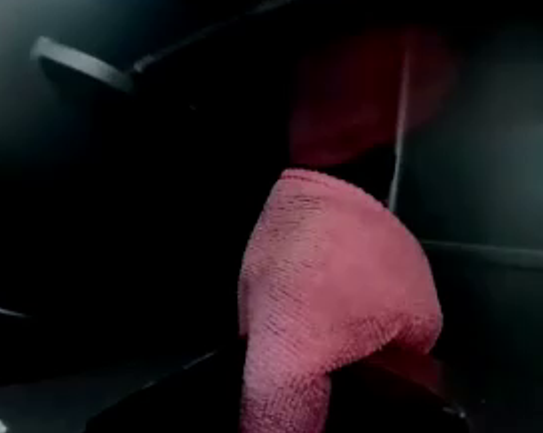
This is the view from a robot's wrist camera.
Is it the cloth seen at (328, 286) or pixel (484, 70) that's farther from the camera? pixel (484, 70)
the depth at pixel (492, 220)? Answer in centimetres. approx. 21.0cm
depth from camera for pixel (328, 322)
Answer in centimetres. approx. 8.3cm
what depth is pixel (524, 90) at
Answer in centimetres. approx. 21.1cm
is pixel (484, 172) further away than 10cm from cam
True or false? true
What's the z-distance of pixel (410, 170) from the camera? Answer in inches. approx. 10.2in
